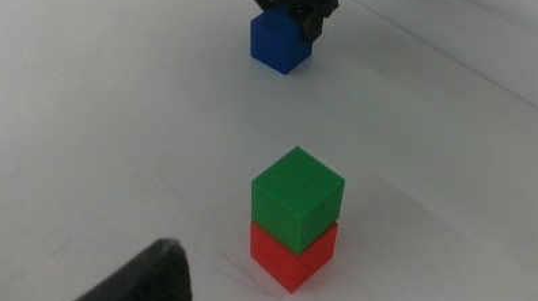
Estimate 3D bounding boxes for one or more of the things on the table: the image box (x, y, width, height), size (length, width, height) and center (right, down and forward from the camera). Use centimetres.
red cube: [250, 222, 88, 71]; [6.7, 3.0, 5.6]; [1.9, 9.1, 51.3] cm

